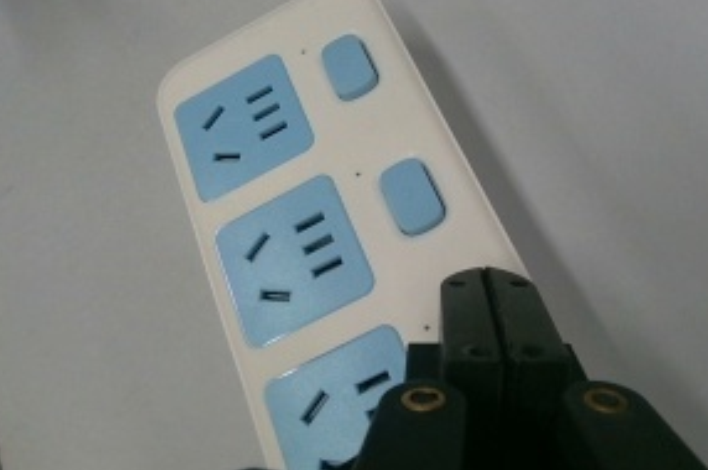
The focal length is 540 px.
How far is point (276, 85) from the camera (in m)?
0.14
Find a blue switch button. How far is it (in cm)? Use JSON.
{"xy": [345, 58], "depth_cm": 14.0}
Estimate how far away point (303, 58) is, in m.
0.14
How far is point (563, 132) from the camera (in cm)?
15.3
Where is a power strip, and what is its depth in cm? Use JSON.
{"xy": [337, 206], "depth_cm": 13.0}
